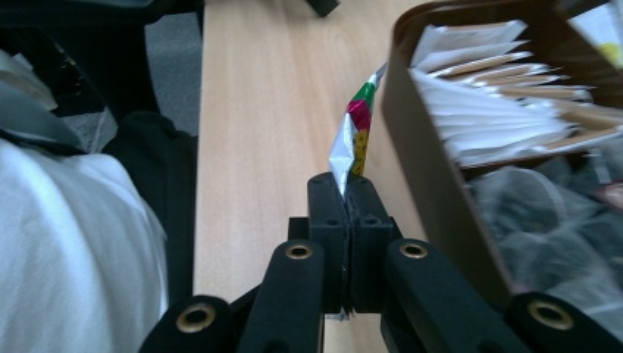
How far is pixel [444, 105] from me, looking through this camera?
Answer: 17.7 centimetres
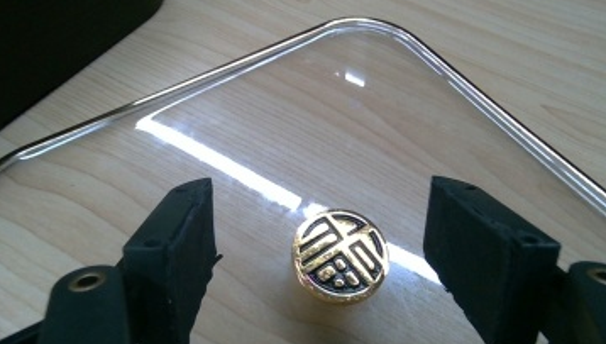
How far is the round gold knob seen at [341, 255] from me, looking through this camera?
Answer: 12.6 centimetres
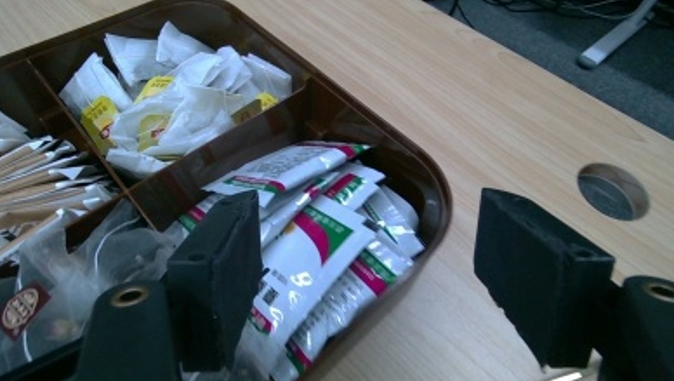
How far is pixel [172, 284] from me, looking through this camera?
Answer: 6.7 centimetres
